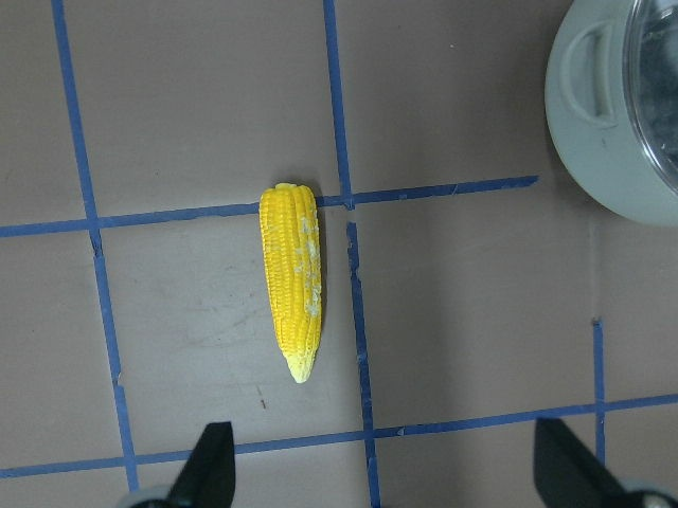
Q1. How long is it, the corn at (288, 216)? Use cm. No need to be exact.
A1. 19

Q2. For a 2 centimetres opening, is the corn at (288, 216) narrow enough?
A2. No

Q3. From the camera, how far is the corn at (288, 216)? Use cm. No need to be exact.
A3. 43

